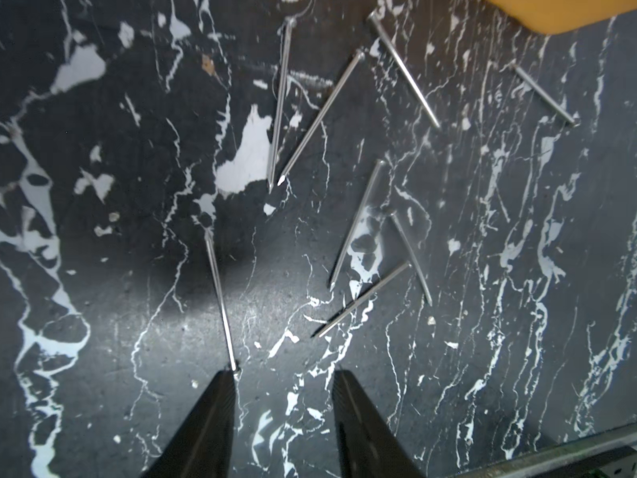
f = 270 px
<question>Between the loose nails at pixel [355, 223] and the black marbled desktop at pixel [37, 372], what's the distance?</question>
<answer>I'd say 16.6 centimetres.</answer>
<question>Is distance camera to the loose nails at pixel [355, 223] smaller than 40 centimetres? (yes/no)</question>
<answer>yes</answer>
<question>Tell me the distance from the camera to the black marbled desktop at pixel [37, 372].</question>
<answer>That's 10.5 centimetres.</answer>
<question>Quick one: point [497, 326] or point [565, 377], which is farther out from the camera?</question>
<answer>Point [565, 377], I'd say.</answer>
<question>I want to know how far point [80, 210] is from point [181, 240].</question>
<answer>Estimated: 4.2 centimetres.</answer>
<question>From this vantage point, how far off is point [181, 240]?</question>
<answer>Roughly 12.1 centimetres from the viewpoint.</answer>
